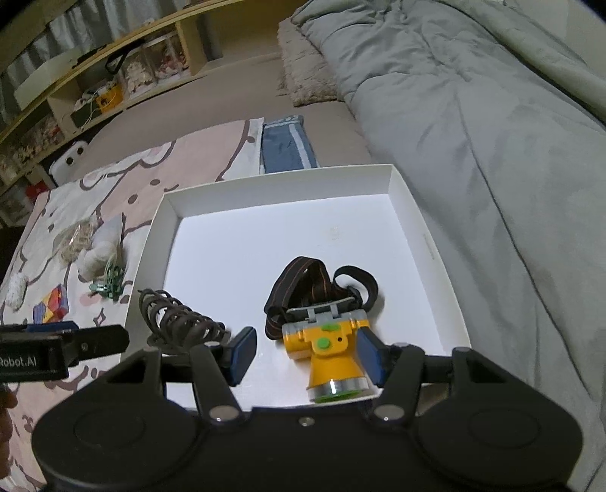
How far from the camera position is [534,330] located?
0.172 meters

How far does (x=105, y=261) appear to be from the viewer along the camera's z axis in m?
0.325

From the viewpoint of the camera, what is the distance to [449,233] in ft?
0.895

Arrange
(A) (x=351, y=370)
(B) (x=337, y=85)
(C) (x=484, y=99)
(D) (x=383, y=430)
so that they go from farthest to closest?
(B) (x=337, y=85), (C) (x=484, y=99), (A) (x=351, y=370), (D) (x=383, y=430)

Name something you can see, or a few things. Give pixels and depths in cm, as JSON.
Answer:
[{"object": "yellow headlamp", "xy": [326, 349], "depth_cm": 21.3}]

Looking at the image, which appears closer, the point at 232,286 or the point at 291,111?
the point at 232,286

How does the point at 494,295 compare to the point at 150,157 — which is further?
the point at 150,157

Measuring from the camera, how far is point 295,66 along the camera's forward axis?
0.595 m

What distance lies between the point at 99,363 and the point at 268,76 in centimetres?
87.6

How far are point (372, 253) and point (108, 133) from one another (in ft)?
3.257

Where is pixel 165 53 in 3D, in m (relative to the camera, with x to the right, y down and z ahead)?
(-0.585, -0.855, 0.794)

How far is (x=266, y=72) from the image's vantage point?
76.7 centimetres

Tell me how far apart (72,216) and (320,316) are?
616 mm

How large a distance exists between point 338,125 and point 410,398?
1.884ft

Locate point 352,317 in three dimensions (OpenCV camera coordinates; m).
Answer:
(0.035, 0.045, 0.230)

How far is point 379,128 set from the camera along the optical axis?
1.264ft

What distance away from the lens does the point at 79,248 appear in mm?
374

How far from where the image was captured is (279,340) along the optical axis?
0.272 metres
